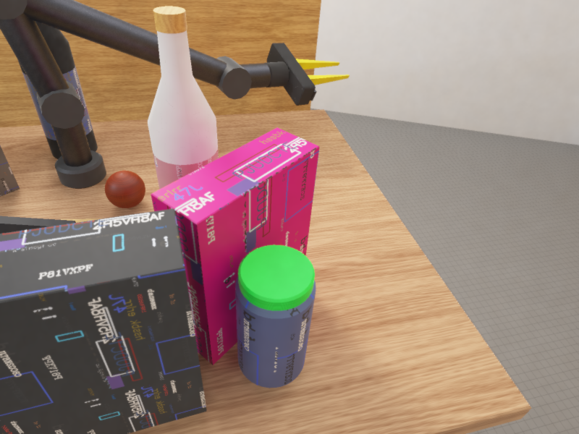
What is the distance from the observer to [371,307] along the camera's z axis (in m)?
0.510

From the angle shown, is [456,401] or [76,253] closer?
[76,253]

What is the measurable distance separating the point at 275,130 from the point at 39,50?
35.1cm

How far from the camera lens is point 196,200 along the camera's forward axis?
0.328 m

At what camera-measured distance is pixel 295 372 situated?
415 millimetres

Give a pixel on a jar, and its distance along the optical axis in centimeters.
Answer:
(273, 314), 34.0 centimeters

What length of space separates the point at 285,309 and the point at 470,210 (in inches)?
81.66

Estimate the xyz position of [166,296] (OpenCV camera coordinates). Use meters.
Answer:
(-0.084, 0.055, 0.278)

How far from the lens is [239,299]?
13.86 inches

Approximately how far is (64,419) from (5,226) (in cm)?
26.0

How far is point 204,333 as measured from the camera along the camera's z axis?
1.331 ft

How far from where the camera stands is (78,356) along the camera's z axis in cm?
28.9

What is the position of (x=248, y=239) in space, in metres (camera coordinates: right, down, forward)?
(-0.038, 0.020, 0.377)

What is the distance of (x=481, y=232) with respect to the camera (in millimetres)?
2039

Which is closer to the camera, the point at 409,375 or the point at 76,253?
the point at 76,253

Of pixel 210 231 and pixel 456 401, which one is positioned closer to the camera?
pixel 210 231

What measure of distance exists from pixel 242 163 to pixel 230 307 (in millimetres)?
145

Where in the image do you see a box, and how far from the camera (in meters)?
(238,223), 0.352 meters

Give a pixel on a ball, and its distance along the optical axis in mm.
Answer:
(124, 189), 588 mm

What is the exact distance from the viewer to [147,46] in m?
0.588
